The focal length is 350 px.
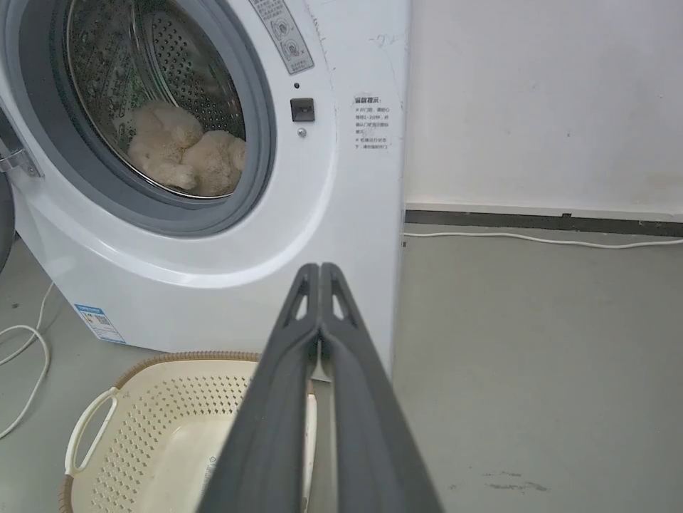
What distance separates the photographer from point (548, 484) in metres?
0.504

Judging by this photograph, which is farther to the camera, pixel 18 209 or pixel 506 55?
pixel 506 55

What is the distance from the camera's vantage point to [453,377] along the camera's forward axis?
63.8 cm

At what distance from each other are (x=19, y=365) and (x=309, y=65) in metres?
0.878

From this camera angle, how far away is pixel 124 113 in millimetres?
571

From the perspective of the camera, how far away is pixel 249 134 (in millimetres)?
351

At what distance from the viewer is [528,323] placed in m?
0.720

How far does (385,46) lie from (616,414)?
0.648 meters

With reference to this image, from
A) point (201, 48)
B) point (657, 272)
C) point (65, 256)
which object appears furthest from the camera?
point (657, 272)

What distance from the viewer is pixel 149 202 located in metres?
0.495

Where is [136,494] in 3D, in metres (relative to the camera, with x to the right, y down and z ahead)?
(-0.299, 0.350, 0.476)

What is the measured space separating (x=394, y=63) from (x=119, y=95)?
53.7 cm

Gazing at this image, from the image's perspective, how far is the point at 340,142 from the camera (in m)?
0.323

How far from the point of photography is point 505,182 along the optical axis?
2.870ft

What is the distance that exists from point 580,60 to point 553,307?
48.8cm

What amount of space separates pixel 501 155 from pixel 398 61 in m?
0.655

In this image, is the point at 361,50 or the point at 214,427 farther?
the point at 214,427

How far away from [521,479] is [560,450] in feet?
0.261

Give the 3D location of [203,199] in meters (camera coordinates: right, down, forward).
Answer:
(-0.219, -0.091, 0.528)

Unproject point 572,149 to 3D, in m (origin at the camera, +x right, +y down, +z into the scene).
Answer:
(0.508, -0.238, 0.800)

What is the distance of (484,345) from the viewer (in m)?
0.684

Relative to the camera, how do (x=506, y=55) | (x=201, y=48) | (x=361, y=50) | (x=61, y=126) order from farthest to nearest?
(x=506, y=55) > (x=201, y=48) > (x=61, y=126) > (x=361, y=50)

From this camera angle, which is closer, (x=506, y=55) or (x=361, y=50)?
(x=361, y=50)
